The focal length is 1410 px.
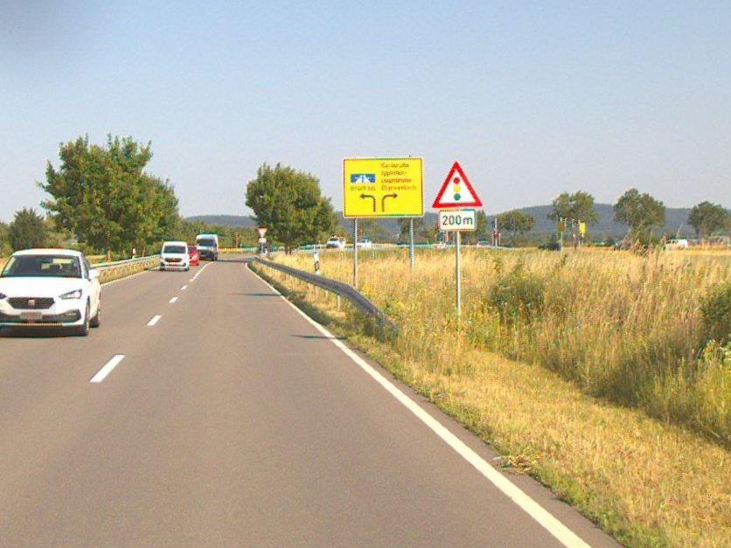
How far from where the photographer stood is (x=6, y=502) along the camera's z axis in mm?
8515

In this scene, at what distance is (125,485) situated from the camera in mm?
9085

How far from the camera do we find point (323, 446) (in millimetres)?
11113

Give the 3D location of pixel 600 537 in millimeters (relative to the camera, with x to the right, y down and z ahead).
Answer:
(1258, 1353, 7742)

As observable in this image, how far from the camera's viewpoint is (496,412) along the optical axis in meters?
12.8

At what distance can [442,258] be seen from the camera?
121 ft

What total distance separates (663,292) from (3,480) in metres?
10.6

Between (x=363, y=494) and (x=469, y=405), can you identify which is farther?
(x=469, y=405)

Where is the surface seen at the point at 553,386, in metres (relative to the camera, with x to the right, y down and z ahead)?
(2.15, 1.24, 16.49)

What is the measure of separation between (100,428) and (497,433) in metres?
3.35

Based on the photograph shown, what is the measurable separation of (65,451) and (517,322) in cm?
1449

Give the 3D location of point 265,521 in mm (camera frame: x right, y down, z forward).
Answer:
(-569, 1340, 8019)

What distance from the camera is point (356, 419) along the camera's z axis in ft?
42.0

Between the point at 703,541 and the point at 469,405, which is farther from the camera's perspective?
the point at 469,405

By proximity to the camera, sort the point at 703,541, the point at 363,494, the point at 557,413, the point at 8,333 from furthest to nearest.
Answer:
the point at 8,333 > the point at 557,413 > the point at 363,494 > the point at 703,541

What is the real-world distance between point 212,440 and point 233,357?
27.8ft

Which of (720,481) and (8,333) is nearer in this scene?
(720,481)

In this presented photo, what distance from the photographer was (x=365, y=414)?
43.3ft

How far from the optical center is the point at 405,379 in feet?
54.3

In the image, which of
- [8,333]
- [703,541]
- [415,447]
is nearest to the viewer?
[703,541]

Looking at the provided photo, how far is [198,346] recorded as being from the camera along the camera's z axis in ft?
71.8

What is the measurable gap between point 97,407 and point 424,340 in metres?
6.38

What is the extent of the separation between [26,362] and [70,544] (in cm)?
1190
